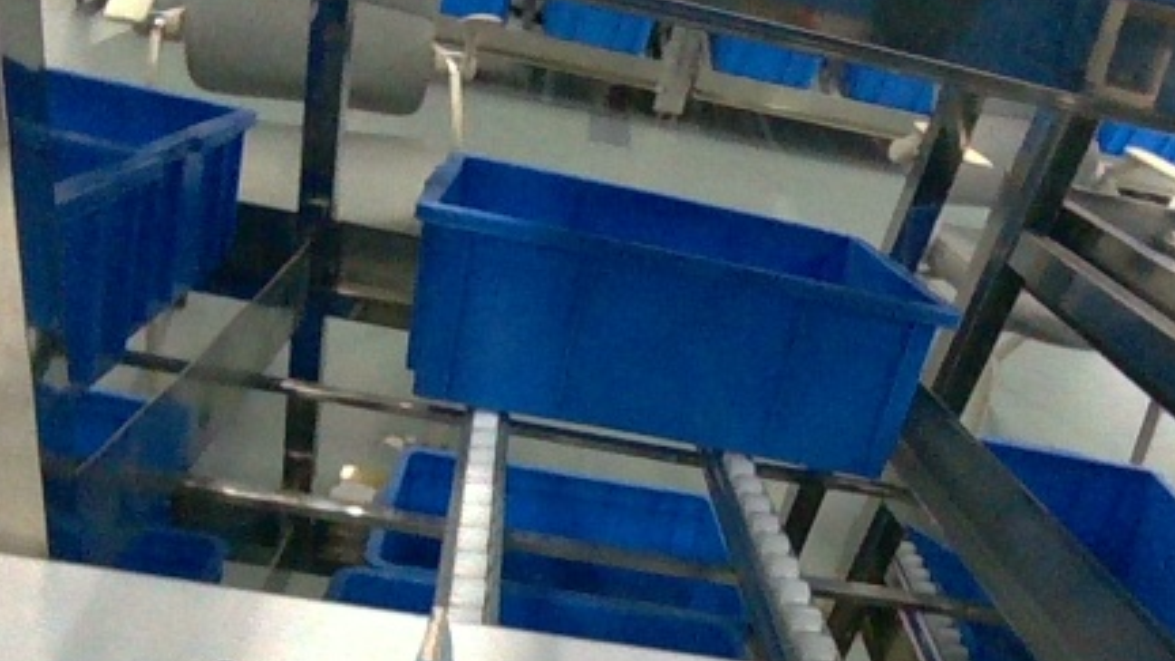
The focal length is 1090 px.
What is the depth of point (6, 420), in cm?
48.1
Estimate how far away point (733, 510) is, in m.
0.918
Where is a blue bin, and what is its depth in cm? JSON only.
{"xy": [575, 300], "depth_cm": 91.8}
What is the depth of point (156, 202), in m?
0.900
